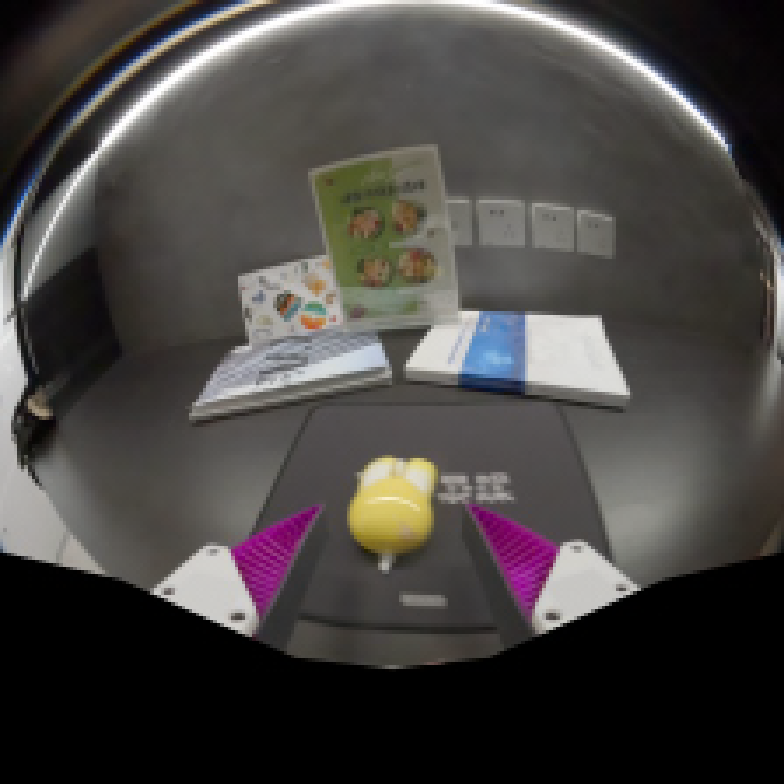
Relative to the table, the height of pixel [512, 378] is 0.023 m.
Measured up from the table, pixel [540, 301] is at 0.038 m.
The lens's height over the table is 0.214 m.
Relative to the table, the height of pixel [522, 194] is 0.251 m.
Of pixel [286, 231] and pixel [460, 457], pixel [286, 231] is higher.
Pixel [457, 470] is 0.000 m above the table.
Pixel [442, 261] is 0.128 m above the table.
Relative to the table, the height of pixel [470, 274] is 0.090 m.
